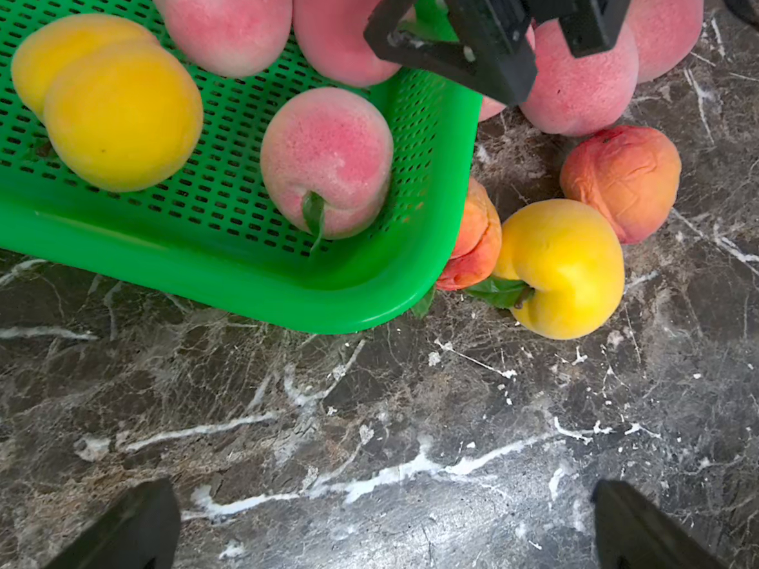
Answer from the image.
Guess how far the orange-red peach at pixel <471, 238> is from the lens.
Approx. 24.6cm
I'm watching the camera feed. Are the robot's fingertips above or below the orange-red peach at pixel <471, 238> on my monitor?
Below
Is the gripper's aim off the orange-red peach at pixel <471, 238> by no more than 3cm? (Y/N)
N
